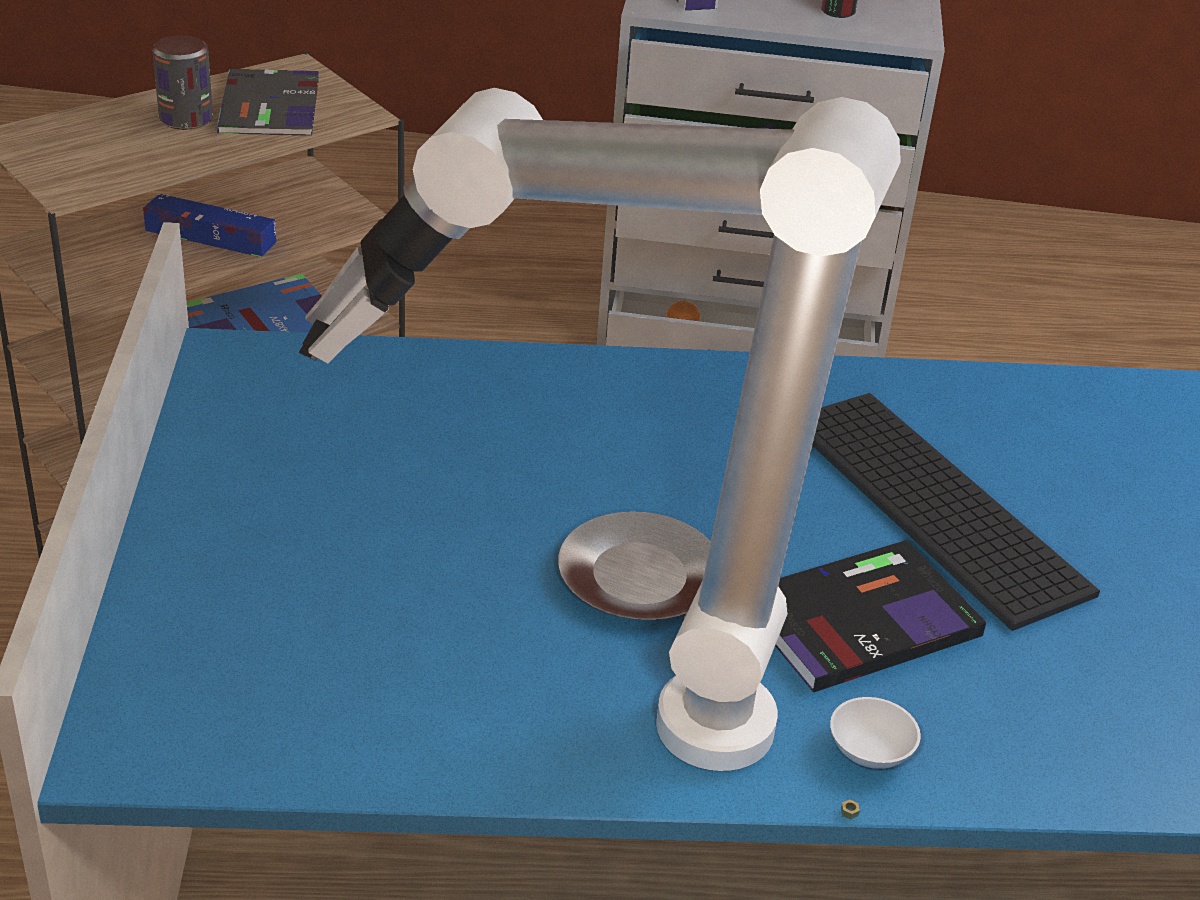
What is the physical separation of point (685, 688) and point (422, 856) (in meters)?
0.866

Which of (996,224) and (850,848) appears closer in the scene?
(850,848)

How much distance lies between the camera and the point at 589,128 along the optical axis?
4.842 ft

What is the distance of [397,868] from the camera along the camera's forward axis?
2.464 meters

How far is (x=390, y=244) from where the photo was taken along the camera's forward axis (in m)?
1.579

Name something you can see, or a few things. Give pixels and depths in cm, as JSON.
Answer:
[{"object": "bowl", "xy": [874, 732], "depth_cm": 177.7}, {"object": "plate", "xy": [635, 564], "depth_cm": 196.6}]

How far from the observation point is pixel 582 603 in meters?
1.913

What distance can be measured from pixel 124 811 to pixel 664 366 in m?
0.965

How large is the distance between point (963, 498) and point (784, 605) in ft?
1.537

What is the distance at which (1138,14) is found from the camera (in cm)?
391.0

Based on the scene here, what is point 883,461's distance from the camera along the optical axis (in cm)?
213.4

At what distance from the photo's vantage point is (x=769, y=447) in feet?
4.946

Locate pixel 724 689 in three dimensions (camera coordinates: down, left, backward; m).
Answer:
(0.231, -0.120, -1.666)

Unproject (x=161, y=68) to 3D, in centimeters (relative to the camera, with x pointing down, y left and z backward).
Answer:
(-51.6, 59.3, -233.3)

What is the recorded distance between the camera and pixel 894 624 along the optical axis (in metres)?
1.887

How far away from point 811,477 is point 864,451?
7.9 cm

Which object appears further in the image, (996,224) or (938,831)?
(996,224)
